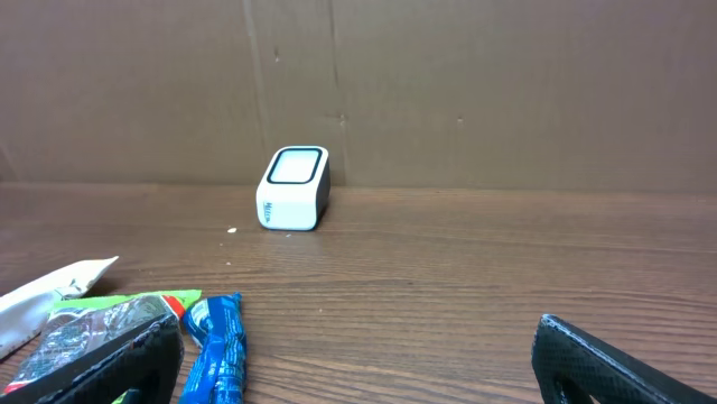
To find the blue foil packet @ (215, 385) in a copy of this photo flipped top-to-bottom, should you look on the right or left? -> Left.
The blue foil packet @ (215, 385) would vanish from the frame earliest under a pan in which direction, right or left? -> Right.
If the camera's view of one object were obstructed by the other after lining them up, which would be getting obstructed, the blue foil packet @ (215, 385) or the white rounded-square plastic scanner @ (295, 186)? -> The white rounded-square plastic scanner.
